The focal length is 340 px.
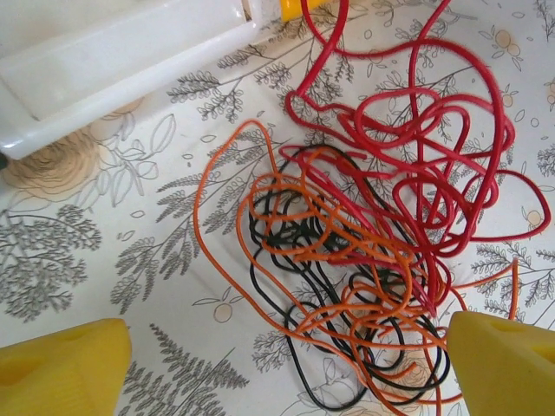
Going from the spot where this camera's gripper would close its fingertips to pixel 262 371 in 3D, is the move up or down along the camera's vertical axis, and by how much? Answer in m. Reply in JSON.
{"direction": "down", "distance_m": 0.039}

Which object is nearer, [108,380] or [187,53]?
[108,380]

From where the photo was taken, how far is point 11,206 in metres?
0.139

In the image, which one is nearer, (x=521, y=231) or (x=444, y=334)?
(x=444, y=334)

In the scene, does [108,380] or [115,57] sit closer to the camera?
[108,380]

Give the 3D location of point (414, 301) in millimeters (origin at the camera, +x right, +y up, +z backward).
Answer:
(68, -47, -170)

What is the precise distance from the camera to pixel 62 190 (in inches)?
5.69

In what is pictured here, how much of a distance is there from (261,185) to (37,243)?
9.9 cm

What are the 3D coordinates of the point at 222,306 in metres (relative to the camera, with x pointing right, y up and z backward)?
(-0.026, -0.044, -0.151)

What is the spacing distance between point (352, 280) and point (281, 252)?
0.128ft

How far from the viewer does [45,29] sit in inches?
5.94

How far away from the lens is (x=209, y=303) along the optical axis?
5.92 inches

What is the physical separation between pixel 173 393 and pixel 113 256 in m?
0.064

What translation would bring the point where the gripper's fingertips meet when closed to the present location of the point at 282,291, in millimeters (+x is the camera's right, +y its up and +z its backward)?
(-1, -5, -64)

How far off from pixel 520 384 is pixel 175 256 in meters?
0.127

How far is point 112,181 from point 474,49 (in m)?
0.221

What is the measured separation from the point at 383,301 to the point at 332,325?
0.091 ft

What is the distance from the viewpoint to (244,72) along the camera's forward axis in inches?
6.76

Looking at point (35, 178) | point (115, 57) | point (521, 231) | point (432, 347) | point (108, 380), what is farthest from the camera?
point (521, 231)

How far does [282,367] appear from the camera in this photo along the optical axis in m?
0.153

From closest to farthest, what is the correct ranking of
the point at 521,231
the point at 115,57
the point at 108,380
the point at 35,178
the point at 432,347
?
the point at 108,380 < the point at 115,57 < the point at 35,178 < the point at 432,347 < the point at 521,231

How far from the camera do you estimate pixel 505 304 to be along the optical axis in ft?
0.598

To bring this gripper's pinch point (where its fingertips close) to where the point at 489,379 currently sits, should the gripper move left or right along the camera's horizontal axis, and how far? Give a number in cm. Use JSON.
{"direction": "right", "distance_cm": 4.6}

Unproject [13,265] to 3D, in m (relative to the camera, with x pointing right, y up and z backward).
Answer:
(-0.109, -0.023, -0.136)

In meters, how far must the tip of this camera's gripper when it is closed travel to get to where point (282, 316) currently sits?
0.065

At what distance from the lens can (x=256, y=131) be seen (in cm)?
16.8

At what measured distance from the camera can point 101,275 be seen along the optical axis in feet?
0.469
